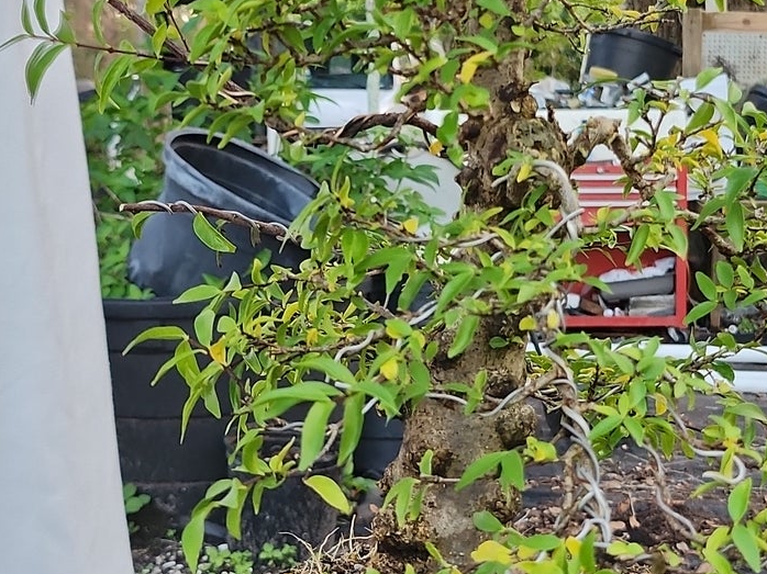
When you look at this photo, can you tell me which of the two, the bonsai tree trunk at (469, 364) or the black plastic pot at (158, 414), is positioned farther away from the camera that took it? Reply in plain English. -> That's the black plastic pot.
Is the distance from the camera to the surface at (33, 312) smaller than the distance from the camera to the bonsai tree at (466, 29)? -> no
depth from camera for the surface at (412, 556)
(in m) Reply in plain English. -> Depth: 1.40 meters.
